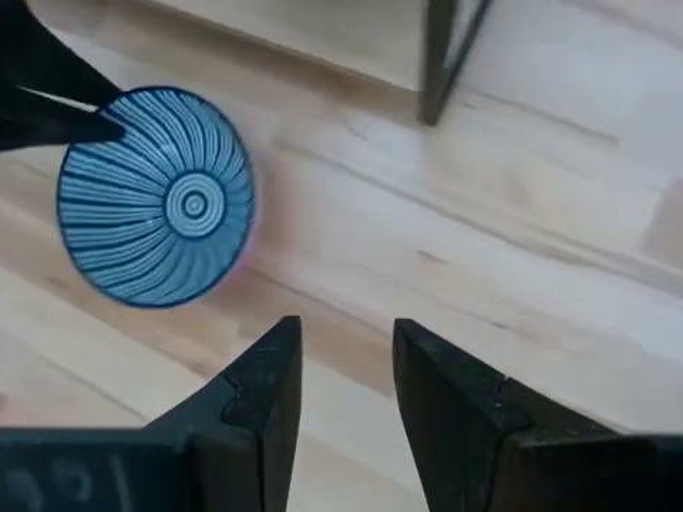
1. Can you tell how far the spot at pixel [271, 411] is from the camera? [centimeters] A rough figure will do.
6 cm
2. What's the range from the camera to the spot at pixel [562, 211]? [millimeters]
263 mm
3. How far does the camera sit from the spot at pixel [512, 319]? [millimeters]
267 mm
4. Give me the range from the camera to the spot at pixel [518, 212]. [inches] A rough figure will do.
11 in
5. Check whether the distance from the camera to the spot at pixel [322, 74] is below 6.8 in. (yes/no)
no
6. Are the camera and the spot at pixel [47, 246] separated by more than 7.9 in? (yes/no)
yes
